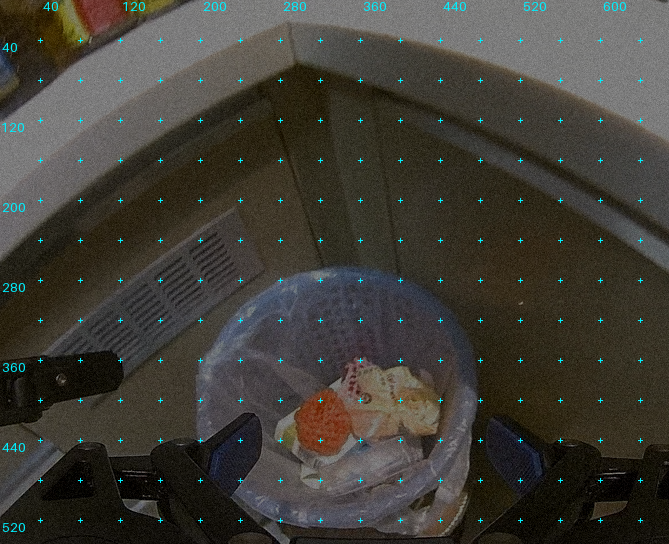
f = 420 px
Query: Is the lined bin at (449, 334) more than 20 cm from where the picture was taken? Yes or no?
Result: yes
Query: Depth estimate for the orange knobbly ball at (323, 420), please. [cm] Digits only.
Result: 39.3
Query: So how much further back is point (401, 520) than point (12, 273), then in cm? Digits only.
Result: 7.2
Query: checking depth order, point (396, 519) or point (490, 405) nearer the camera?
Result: point (396, 519)
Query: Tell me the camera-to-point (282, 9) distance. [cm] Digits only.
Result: 29.9
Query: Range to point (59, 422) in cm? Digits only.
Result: 33.5
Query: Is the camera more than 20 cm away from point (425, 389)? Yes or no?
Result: yes
